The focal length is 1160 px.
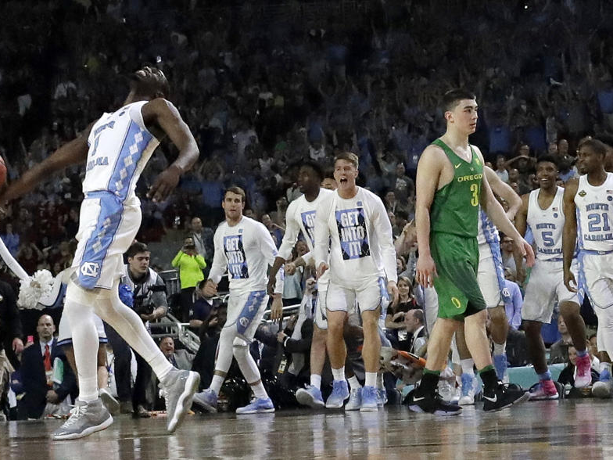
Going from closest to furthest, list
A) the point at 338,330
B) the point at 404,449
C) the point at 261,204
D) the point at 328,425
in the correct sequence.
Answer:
1. the point at 404,449
2. the point at 328,425
3. the point at 338,330
4. the point at 261,204

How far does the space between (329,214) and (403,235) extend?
7.49ft

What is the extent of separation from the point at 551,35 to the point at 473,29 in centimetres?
178

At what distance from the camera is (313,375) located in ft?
38.1

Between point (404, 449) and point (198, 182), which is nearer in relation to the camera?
point (404, 449)

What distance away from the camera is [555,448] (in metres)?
4.69

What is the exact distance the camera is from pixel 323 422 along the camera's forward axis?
8.38 m

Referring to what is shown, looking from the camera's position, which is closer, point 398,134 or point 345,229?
point 345,229

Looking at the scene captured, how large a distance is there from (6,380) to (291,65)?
12929 millimetres

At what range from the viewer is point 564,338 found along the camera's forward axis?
13.4 m

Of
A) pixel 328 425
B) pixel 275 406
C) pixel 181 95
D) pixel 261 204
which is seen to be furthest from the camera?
pixel 181 95

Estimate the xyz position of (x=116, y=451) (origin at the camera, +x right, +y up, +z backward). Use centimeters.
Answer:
(-94, -109, -570)

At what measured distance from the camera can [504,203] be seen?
13160 millimetres

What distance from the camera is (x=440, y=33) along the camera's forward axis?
24.6 meters

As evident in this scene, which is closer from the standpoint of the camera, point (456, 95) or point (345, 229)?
point (456, 95)

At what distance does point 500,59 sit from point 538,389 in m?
13.2

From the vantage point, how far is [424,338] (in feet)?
42.0

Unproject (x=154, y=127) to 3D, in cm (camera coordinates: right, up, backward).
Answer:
(-94, 64, -715)

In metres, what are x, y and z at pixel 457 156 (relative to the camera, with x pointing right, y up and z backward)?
(1.07, 0.52, -8.24)

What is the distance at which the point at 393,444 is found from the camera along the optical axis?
5.39 m

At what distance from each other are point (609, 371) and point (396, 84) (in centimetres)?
1330

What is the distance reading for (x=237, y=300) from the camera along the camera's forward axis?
39.5 feet

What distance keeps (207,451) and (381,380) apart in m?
6.53
